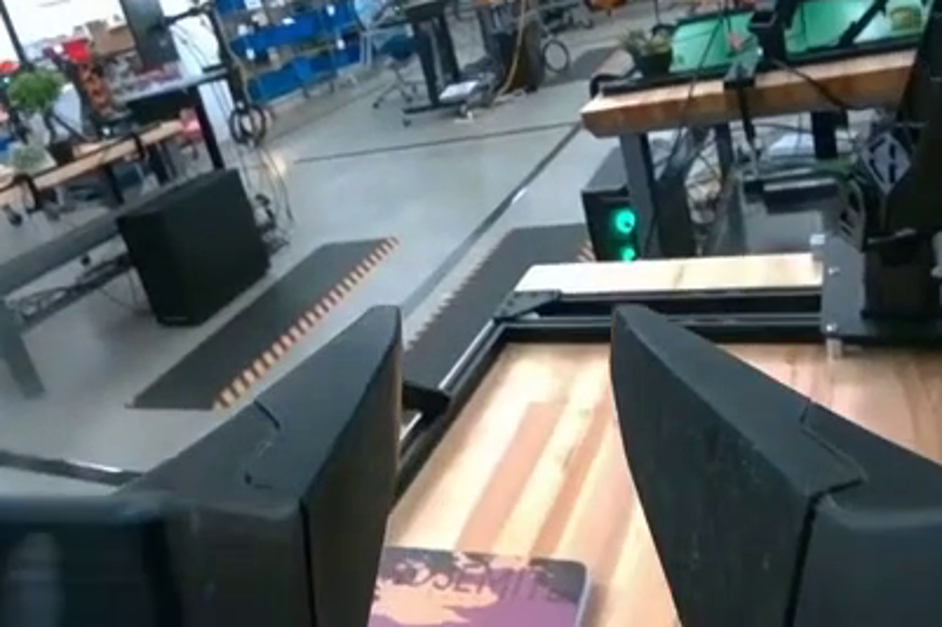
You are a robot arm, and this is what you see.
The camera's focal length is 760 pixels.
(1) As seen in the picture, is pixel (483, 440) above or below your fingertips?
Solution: Pixel (483, 440) appears below the fingertips in the picture.
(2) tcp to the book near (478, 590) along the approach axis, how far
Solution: The book near (478, 590): 0.279 meters.
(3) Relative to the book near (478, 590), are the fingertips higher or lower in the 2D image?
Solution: The fingertips are higher in the 2D image.
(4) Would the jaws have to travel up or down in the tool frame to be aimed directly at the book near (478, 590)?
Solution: Shift down.
